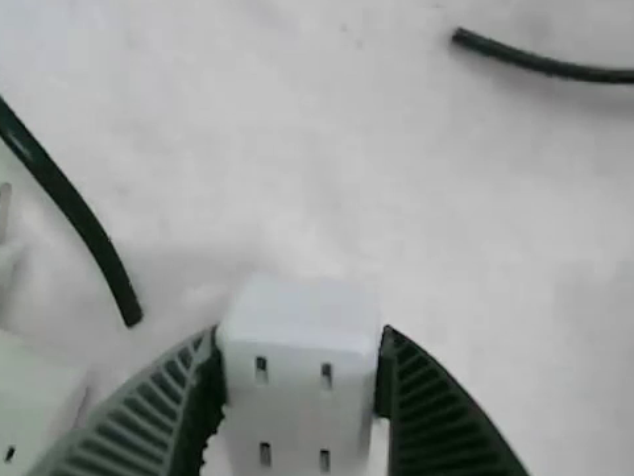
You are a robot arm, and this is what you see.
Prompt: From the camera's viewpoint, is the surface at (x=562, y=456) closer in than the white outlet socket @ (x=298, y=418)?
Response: No

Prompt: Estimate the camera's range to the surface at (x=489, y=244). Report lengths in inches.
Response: Roughly 6.0 in

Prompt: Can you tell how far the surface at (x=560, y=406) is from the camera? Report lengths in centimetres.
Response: Roughly 16.4 cm

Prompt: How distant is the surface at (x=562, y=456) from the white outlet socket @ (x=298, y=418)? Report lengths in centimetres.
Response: Roughly 8.9 cm

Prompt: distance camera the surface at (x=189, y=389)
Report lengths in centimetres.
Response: Roughly 10.3 cm

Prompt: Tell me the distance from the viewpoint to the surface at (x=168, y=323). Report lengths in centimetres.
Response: Roughly 15.9 cm

